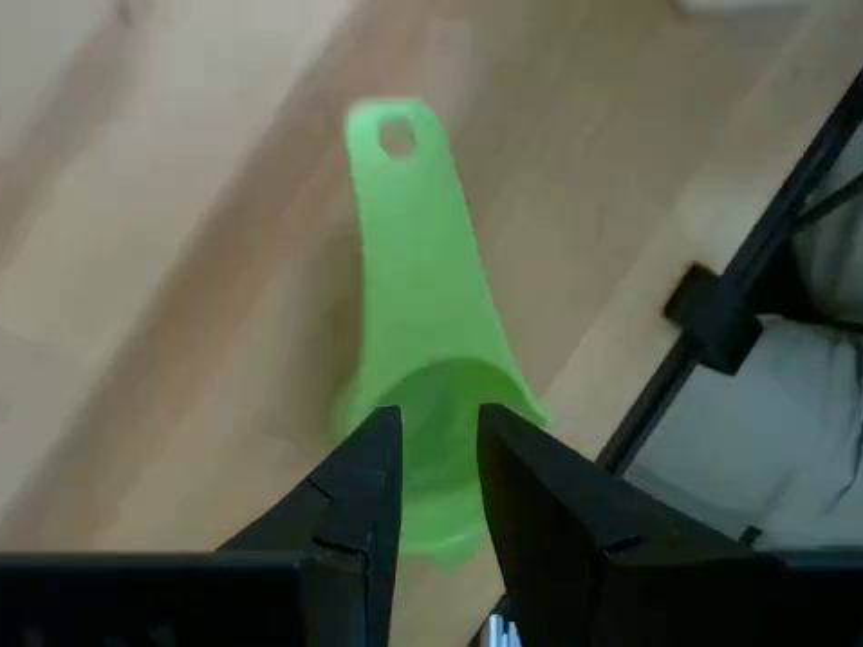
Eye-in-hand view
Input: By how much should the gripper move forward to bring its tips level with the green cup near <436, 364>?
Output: The green cup near <436, 364>: 63 mm.
